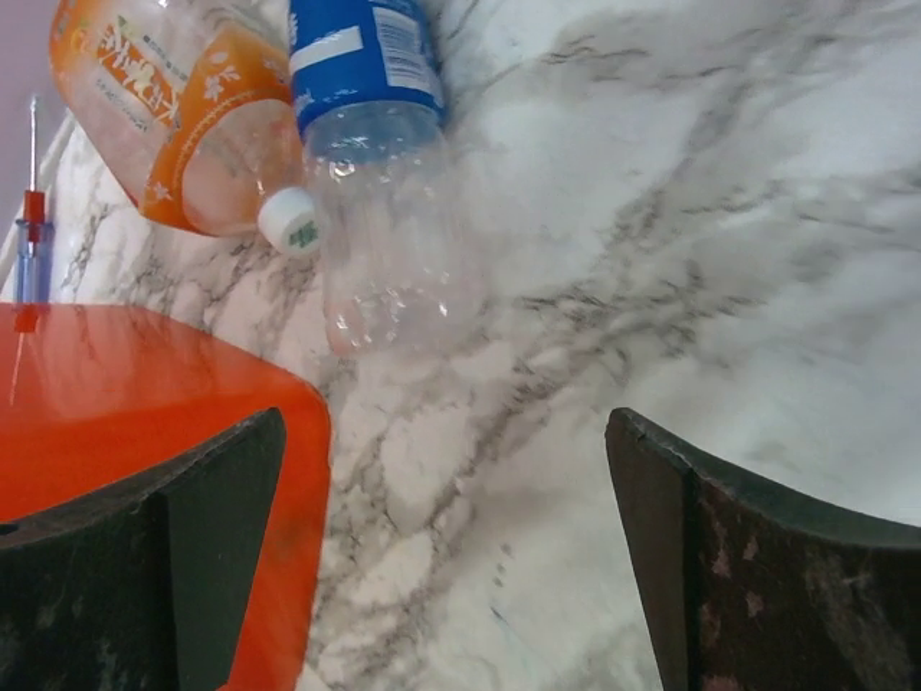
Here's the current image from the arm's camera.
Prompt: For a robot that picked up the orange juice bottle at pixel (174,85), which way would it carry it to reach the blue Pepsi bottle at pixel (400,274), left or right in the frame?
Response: right

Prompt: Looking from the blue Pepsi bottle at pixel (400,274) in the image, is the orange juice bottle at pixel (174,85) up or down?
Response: up

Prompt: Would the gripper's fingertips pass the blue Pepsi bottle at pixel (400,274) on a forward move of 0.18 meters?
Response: yes

